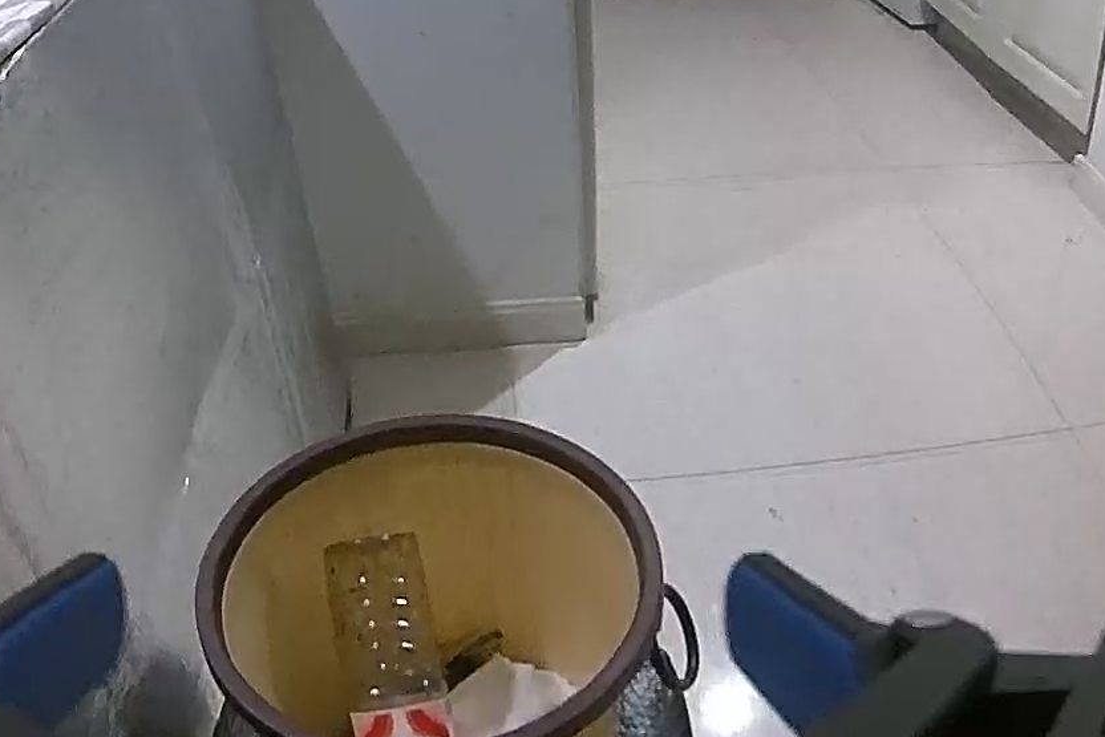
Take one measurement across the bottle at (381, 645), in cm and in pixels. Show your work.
Real size ≈ 5.9 cm
Edge pixels: (339, 654), (434, 636)
Size in pixels = √((434 - 339)² + (654 - 636)²) = 97 px
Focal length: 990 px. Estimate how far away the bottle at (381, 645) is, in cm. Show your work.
Depth = focal length · real size / size in pixels = 990 · 5.9 / 97 = 60.2 cm
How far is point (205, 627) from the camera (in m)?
0.483
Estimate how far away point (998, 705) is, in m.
0.077
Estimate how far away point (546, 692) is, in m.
0.644
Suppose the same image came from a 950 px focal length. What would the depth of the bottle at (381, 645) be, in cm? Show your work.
Depth = focal length · real size / size in pixels = 950 · 5.9 / 97 = 57.8 cm
